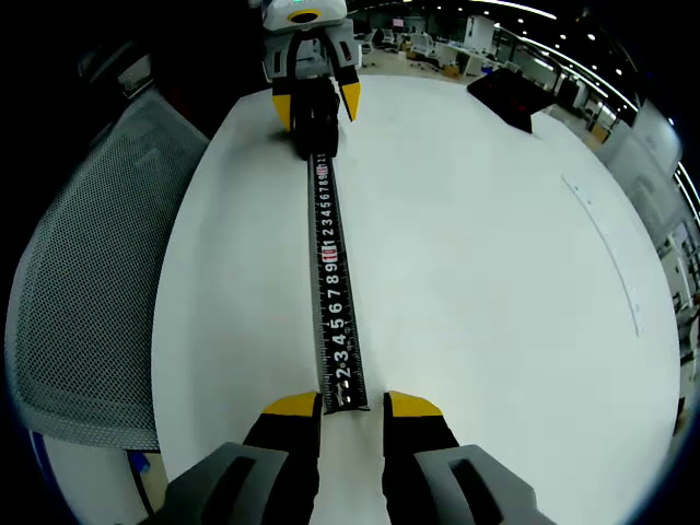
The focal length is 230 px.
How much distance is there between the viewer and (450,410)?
125 millimetres

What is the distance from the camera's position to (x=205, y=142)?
0.29 metres

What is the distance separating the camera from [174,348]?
139mm

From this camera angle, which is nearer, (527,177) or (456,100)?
(527,177)

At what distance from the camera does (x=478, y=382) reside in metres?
0.13

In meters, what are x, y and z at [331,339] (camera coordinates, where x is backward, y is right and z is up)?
(-0.138, -0.013, -0.038)

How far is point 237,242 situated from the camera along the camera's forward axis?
0.596 feet

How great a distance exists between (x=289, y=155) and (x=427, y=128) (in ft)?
0.63

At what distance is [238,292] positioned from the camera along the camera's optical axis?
161 millimetres

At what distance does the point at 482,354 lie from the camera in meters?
0.14

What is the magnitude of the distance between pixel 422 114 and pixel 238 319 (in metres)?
0.37

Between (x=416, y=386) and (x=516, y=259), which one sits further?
(x=516, y=259)

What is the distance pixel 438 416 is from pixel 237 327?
139mm

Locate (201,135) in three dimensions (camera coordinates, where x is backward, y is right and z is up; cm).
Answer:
(-28.1, -26.1, 24.7)

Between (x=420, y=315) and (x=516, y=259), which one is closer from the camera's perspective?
(x=420, y=315)

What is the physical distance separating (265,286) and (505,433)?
0.701 ft

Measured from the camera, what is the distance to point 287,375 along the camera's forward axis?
0.447 ft
